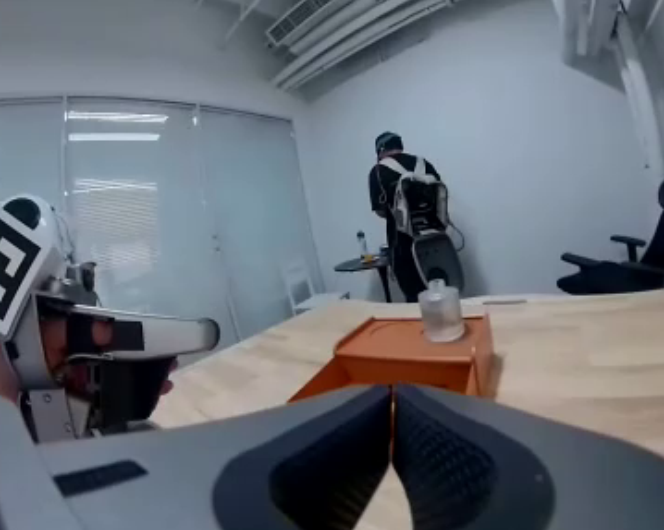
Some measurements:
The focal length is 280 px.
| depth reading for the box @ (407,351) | 41 centimeters |
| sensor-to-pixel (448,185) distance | 210 centimeters |
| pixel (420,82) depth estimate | 205 centimeters |
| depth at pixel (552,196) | 157 centimeters |
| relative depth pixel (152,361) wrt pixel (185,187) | -200 centimeters |
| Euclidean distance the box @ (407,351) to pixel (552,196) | 195 centimeters |
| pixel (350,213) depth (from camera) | 280 centimeters |
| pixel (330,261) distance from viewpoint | 310 centimeters |
